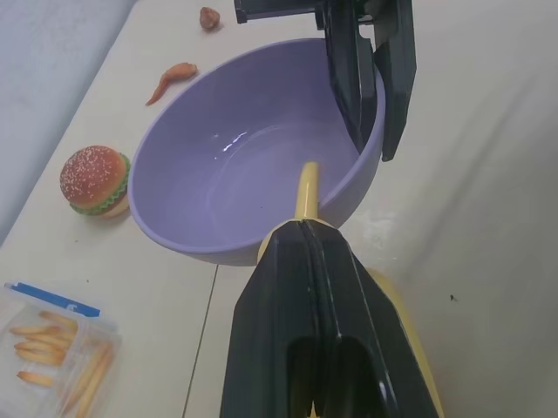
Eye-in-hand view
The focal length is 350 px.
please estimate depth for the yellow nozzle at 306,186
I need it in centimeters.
11.5
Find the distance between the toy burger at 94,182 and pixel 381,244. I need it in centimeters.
29.6
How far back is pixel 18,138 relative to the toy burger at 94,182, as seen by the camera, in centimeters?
15.5
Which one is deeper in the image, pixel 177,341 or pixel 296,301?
pixel 177,341
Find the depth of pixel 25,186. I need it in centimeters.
52.2
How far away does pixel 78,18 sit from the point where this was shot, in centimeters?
60.9
